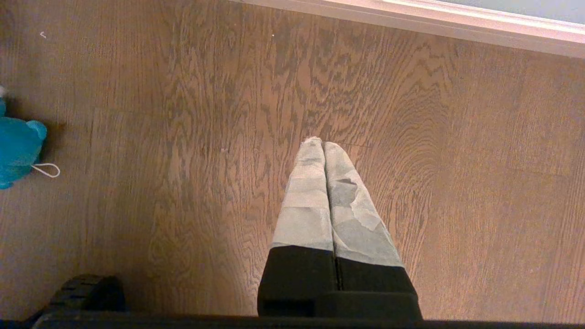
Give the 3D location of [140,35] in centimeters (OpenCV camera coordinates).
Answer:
(-26.8, -22.8, 51.3)

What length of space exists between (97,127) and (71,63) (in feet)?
0.389

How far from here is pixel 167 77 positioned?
0.521m

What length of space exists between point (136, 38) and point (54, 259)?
439mm

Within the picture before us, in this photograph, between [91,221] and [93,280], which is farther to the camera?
[91,221]

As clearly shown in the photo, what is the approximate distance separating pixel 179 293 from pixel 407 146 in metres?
0.513

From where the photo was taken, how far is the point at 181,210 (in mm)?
544

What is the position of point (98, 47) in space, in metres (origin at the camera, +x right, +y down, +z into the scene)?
(-0.342, -0.207, 0.513)

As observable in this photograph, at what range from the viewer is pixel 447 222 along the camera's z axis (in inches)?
22.11

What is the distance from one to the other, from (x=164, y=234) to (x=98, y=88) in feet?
0.944

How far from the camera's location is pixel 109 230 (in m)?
0.545

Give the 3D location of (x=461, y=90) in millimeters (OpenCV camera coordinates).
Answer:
(308, -137, 535)

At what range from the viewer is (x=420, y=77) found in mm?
530

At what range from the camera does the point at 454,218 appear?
1.842ft

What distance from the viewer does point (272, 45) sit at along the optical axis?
51.9 centimetres

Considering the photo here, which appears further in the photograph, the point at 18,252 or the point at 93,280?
the point at 18,252

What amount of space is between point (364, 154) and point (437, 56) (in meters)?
0.219

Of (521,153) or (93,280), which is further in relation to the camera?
(521,153)

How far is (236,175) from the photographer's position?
540 millimetres

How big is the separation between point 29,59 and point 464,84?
0.777 metres

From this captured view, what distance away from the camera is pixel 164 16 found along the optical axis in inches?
20.10
